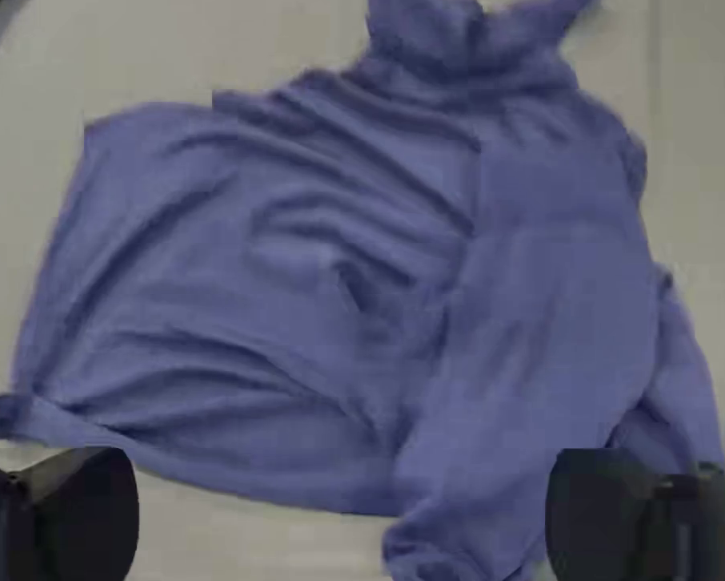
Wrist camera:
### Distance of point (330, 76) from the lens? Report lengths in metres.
Looks like 0.332 m.

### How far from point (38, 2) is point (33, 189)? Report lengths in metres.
Just about 1.041 m.

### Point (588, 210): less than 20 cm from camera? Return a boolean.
False

